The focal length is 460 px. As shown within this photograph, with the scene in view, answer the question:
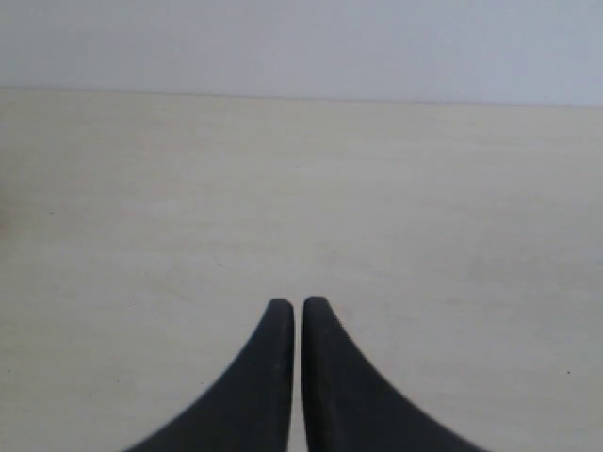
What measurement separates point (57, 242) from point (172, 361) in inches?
7.13

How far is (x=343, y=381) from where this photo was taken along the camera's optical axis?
3.08 inches

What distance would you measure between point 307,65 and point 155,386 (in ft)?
1.549

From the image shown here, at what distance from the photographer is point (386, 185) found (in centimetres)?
48.9

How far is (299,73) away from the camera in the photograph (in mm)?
651

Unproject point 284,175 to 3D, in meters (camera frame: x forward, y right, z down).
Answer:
(0.506, -0.018, -0.035)

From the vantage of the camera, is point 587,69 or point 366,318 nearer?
point 366,318

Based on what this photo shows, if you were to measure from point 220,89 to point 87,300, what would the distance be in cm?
40.2

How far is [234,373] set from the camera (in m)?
0.081

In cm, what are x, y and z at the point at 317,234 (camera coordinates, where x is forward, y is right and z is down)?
(42.5, 1.5, 2.4)

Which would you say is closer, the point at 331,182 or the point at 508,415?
the point at 508,415

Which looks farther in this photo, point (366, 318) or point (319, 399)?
point (366, 318)

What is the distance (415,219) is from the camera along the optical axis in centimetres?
44.1

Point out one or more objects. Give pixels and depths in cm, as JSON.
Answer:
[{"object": "pale table", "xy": [424, 208], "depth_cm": 45.4}]

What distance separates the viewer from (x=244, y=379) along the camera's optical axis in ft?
0.259

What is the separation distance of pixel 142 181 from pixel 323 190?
194 millimetres

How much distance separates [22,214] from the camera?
0.453 metres

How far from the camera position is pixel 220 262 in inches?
15.58
